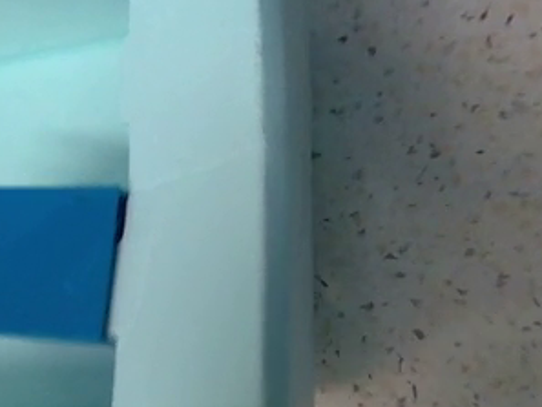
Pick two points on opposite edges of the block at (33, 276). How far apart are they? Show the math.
Real size: about 3.1 cm
Edges: (28, 337), (41, 188)
Size in pixels = sqrt((41 - 28)^2 + (337 - 188)^2) = 150 px
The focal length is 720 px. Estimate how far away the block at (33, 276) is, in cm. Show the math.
Distance = focal length * real size / size in pixels = 720 * 3.1 / 150 = 14.9 cm
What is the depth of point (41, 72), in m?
0.198
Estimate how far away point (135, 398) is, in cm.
13.2
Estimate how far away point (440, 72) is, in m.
0.180
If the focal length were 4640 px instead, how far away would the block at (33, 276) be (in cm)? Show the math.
Distance = focal length * real size / size in pixels = 4640 * 3.1 / 150 = 95.9 cm
